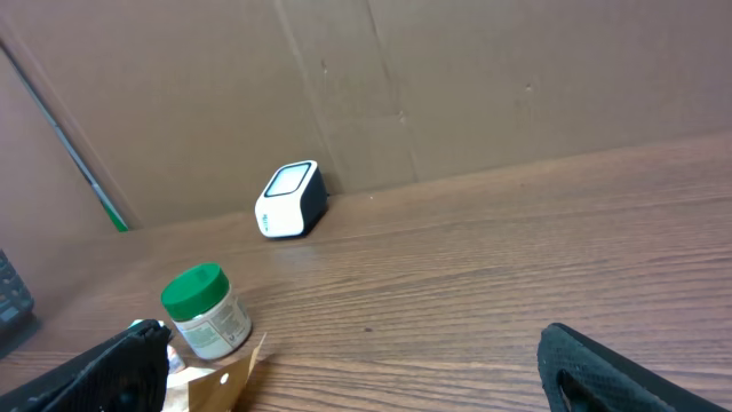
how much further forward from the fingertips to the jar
Still 22.0 centimetres.
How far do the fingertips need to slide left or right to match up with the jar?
Just about 16.1 centimetres to the left.
